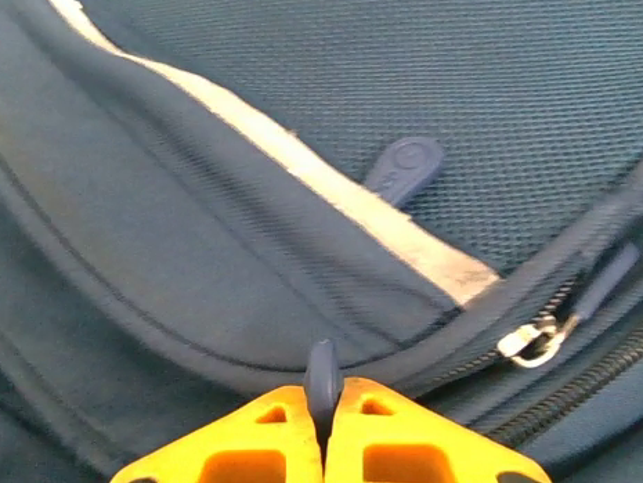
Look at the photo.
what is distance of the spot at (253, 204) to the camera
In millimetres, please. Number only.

133

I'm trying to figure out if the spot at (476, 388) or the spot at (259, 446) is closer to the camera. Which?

spot at (259, 446)

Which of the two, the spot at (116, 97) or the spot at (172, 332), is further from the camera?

spot at (116, 97)

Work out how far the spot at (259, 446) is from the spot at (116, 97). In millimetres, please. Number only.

122

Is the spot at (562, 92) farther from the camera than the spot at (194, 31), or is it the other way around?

spot at (194, 31)

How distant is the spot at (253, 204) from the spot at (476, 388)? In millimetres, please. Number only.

65

